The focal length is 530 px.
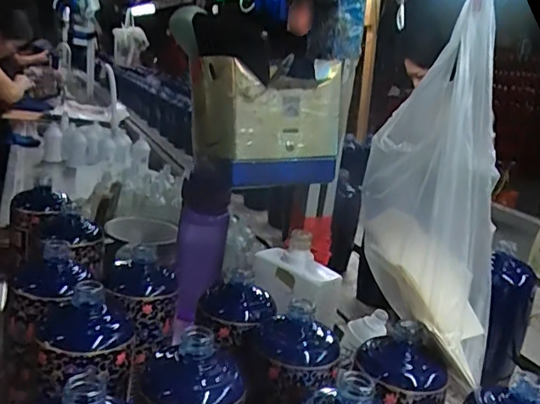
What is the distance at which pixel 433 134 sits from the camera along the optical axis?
459 millimetres

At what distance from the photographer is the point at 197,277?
0.805m

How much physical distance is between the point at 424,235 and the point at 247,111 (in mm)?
224

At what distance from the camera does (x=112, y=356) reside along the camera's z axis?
16.91 inches

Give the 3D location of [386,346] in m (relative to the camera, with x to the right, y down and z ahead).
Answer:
(0.104, 0.130, 0.477)

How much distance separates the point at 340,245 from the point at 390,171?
0.531 meters

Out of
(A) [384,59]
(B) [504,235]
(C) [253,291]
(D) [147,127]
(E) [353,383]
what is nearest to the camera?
(E) [353,383]

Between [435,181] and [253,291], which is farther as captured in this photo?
[253,291]

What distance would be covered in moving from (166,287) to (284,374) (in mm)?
170

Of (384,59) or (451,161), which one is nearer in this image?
(451,161)

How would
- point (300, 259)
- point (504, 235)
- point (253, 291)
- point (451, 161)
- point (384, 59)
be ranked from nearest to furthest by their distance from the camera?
point (451, 161), point (253, 291), point (300, 259), point (504, 235), point (384, 59)

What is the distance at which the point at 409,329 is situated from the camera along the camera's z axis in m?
0.465

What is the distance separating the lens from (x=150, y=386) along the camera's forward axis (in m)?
0.397

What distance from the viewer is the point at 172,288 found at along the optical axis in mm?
572

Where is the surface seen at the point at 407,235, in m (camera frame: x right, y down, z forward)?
(0.122, 0.030, 0.472)

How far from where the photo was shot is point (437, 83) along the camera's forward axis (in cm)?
49.3

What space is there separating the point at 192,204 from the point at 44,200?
20.8 cm

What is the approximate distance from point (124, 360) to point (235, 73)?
0.299 metres

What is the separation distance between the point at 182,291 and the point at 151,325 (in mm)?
278

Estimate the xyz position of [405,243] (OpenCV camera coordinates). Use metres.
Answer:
(0.120, 0.036, 0.472)

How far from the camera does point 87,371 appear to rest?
1.394ft

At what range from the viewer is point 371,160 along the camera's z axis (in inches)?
19.97

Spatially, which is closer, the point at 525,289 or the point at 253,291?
the point at 253,291
